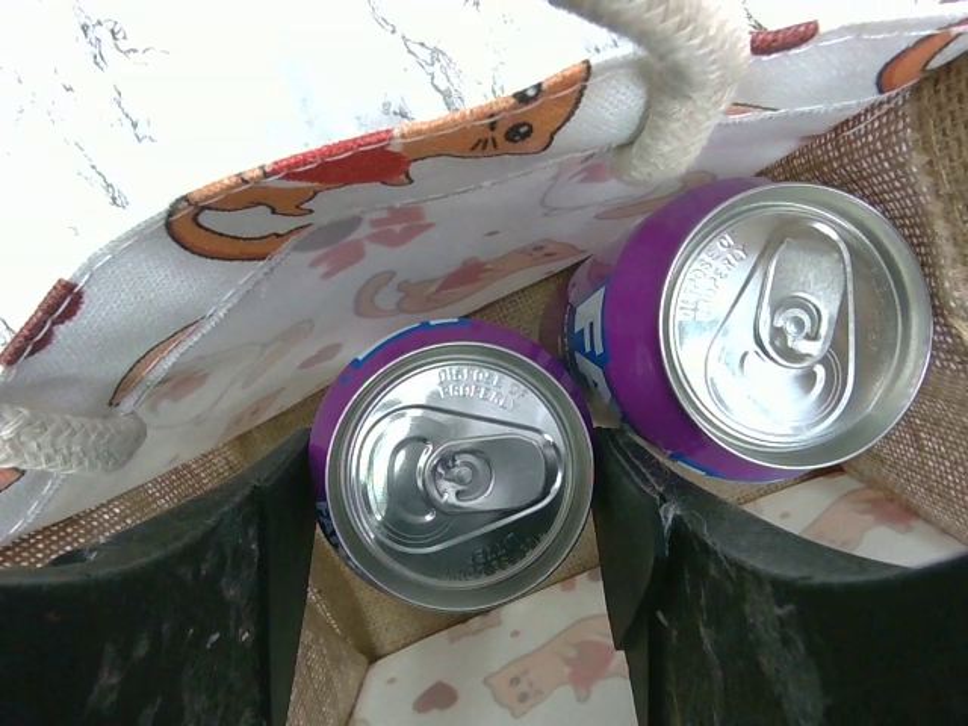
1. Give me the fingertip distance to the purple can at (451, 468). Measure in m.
The gap from the gripper tips to the purple can at (451, 468) is around 0.030 metres.
